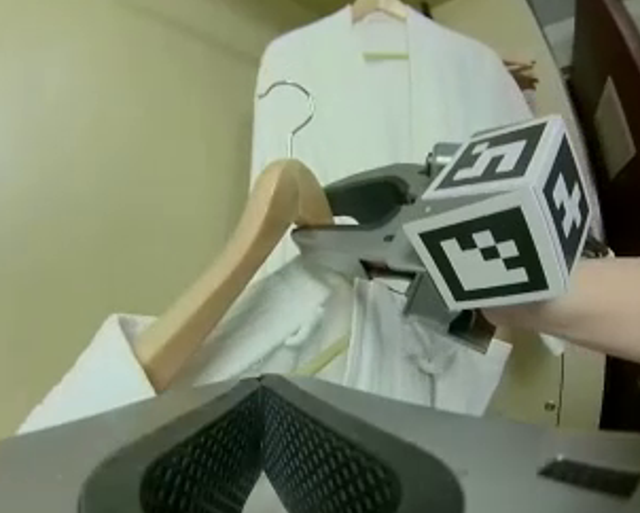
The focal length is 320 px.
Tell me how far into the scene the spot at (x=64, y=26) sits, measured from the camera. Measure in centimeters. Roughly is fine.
32 cm.
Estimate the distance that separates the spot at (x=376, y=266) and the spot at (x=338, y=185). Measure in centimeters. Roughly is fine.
9 cm.
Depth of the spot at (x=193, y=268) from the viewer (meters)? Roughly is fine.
0.49 m.
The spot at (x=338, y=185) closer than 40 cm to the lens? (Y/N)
Y.
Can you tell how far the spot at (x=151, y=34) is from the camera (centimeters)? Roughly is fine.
43 cm.
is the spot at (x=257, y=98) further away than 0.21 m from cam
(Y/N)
Y.
